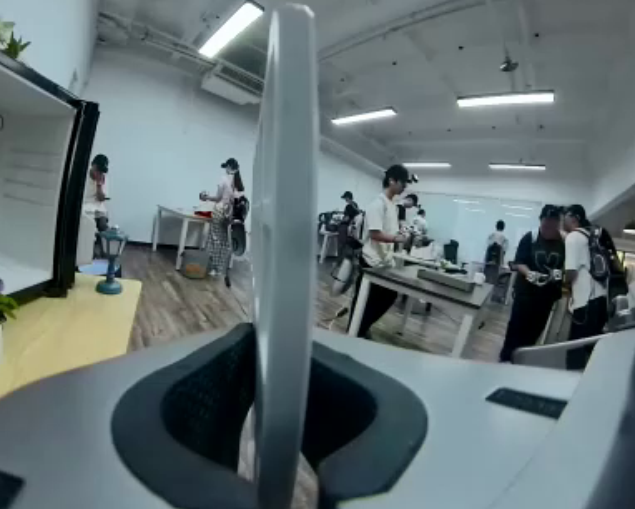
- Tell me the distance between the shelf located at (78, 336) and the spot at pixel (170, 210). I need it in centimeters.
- About 319.6 cm.
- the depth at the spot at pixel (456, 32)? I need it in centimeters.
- About 229.9 cm.
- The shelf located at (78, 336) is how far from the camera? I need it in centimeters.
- About 33.2 cm.
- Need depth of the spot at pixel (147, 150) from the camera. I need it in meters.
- About 2.857 m.
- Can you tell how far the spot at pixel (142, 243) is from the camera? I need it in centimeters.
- About 312.2 cm.
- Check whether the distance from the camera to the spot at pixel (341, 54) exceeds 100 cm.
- Yep.
